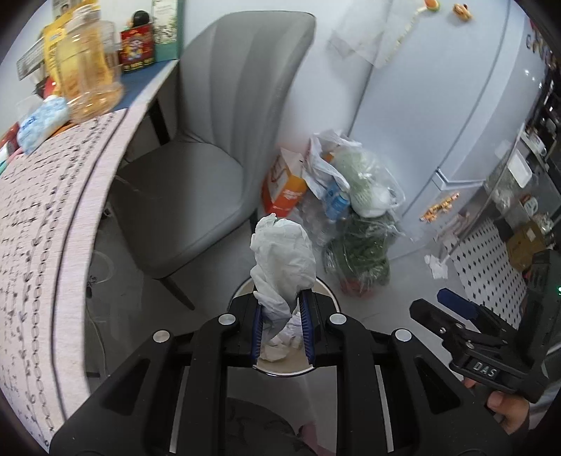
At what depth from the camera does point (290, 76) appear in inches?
12.77

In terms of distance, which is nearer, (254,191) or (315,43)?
(254,191)

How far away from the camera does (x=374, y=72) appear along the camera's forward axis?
650 mm

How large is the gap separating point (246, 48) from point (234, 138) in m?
0.279

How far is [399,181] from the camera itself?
2.362 ft

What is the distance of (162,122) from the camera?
0.619m

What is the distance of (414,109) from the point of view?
0.548 metres

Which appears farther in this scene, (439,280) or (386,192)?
(439,280)

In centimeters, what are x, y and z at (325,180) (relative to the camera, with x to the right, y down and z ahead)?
(17.9, -17.2, 82.1)

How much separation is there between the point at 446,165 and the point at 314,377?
892mm

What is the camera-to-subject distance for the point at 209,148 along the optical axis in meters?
0.659

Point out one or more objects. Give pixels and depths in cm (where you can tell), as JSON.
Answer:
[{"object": "bench", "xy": [46, 224]}, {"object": "crumpled white tissue", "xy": [282, 261], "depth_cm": 10.4}]

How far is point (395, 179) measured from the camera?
0.685 metres

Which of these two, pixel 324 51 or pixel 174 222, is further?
pixel 324 51

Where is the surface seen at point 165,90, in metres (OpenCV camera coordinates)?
(-0.398, -0.464, 0.563)

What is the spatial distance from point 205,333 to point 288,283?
49 mm

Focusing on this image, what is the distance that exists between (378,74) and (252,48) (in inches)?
20.92

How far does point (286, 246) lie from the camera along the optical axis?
106mm
